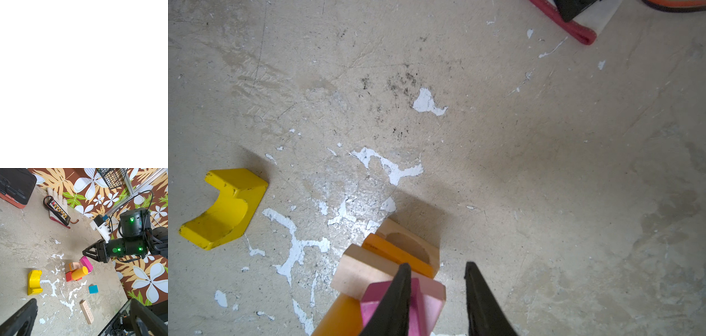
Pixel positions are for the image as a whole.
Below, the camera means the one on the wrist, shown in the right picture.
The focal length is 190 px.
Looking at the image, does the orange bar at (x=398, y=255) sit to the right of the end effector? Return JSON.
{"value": false}
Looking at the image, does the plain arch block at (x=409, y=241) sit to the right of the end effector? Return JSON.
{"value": false}
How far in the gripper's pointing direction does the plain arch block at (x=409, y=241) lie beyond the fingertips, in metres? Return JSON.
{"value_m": 0.061}
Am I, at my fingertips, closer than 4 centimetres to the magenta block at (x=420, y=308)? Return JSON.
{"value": true}
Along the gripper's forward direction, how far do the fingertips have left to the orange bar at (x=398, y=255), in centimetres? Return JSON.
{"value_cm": 3.8}
